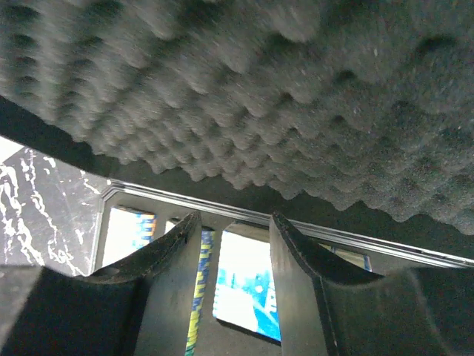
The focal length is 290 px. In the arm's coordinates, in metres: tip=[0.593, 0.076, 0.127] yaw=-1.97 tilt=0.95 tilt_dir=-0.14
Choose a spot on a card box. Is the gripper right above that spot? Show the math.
Card box: at (248, 293)
Spot straight below the gripper: (259, 213)
Error right in the image ≈ -0.007 m
Error up in the image ≈ -0.053 m
Image right, in the arm's axes = (cos(yaw), sin(yaw)) = (cos(-1.97), sin(-1.97)) = (-0.389, -0.921)
Image up, in the arm's axes = (-sin(yaw), cos(yaw)) = (0.921, -0.389)
Move = error right × image right + error up × image up = -0.007 × (-0.389, -0.921) + (-0.053) × (0.921, -0.389) = (-0.046, 0.027) m
Goal = tip + move = (0.593, 0.076) + (-0.046, 0.027) = (0.547, 0.103) m
Length of the move = √((-0.046)² + 0.027²) = 0.053 m
Lined up (within 0.02 m)? 0.053 ≥ 0.02, so no
